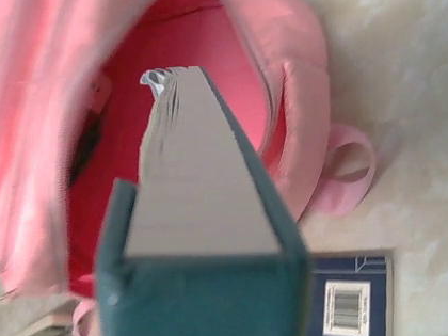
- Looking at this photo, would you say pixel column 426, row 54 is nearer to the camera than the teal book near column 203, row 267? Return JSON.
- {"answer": false}
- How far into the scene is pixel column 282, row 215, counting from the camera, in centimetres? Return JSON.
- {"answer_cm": 5.0}
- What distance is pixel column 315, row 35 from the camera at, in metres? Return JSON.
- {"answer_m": 0.322}
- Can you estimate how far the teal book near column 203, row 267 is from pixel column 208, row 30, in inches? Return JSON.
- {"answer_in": 15.3}
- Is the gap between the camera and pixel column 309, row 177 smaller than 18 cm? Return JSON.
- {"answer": false}
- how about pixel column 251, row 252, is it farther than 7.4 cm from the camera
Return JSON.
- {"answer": false}
